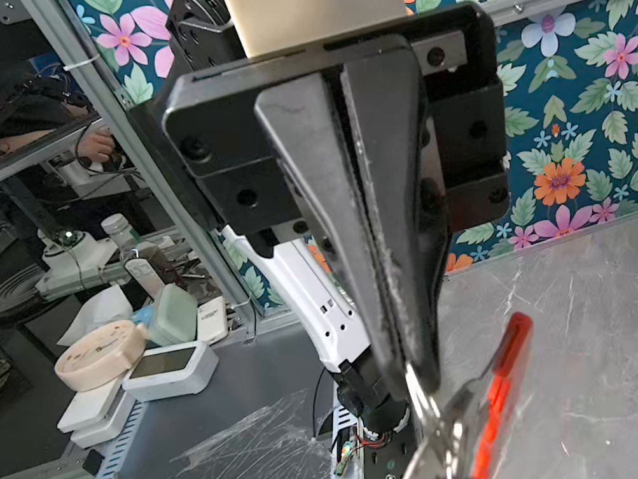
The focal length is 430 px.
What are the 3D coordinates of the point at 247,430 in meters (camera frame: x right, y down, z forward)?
(-0.098, 0.272, 0.699)

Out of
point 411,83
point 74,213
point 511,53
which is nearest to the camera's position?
point 411,83

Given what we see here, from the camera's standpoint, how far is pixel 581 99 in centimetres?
65.5

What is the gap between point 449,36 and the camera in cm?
13.1

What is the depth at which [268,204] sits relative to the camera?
16.0 cm

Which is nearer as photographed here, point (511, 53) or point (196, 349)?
point (511, 53)

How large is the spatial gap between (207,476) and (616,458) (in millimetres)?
552

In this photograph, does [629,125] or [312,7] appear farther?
[629,125]

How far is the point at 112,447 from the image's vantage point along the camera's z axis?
0.805 m

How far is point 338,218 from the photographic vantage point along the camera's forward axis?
10.1cm

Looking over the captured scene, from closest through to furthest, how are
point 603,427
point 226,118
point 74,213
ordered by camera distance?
1. point 226,118
2. point 603,427
3. point 74,213

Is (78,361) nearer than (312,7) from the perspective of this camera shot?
No

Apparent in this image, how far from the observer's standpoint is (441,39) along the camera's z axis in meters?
0.132

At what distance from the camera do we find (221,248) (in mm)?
842

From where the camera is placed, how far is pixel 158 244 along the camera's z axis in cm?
108.7

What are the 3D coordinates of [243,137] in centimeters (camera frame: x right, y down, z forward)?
(-1.9, -2.7, 13.6)

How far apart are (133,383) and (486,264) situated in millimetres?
637

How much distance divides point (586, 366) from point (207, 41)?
0.556 m

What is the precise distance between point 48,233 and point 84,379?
582 mm

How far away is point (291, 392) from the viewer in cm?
71.8

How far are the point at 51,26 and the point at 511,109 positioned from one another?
2.084 ft

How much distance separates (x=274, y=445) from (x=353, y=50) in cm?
62.8

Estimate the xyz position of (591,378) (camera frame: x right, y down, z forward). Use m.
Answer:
(0.361, 0.176, 0.494)
